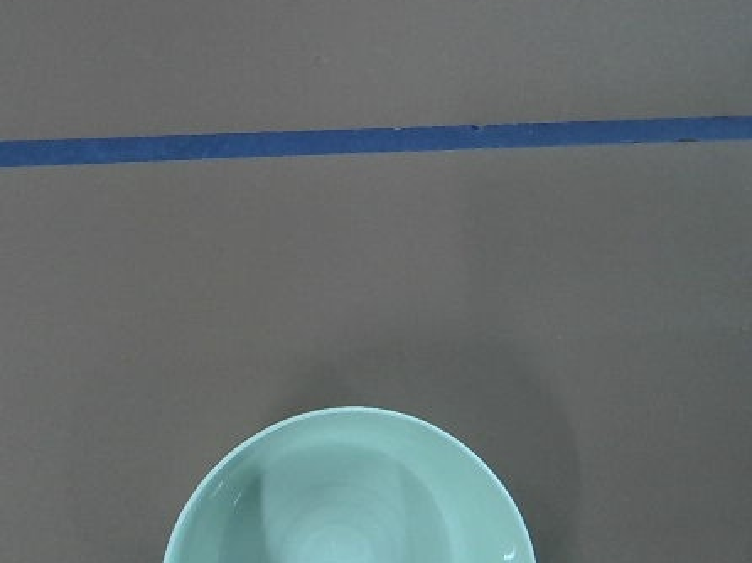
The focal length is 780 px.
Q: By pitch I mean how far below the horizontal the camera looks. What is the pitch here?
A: 79 deg.
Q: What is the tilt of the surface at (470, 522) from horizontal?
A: 70 deg.
